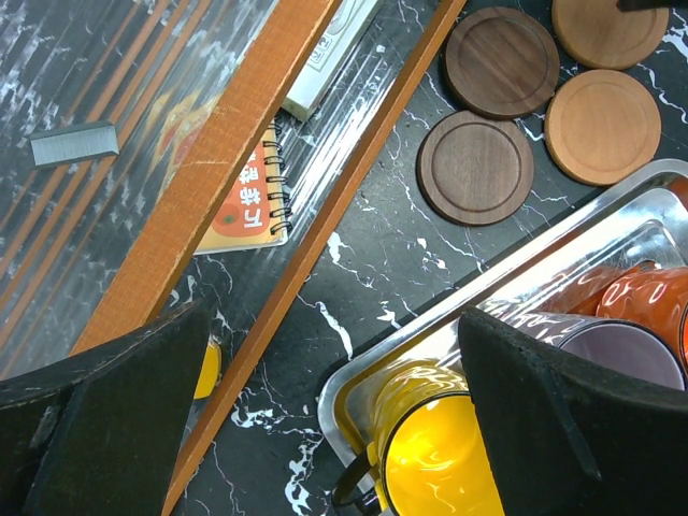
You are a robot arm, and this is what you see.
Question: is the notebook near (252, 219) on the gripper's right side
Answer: no

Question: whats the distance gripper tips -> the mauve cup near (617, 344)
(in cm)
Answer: Looks like 20.5cm.

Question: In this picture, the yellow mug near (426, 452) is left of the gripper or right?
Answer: Should be right.

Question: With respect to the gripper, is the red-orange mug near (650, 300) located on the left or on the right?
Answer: My answer: right.

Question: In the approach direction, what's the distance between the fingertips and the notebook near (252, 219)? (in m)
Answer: The notebook near (252, 219) is 0.137m ahead.

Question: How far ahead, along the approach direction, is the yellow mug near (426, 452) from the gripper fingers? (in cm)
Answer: Around 0.6cm to go.

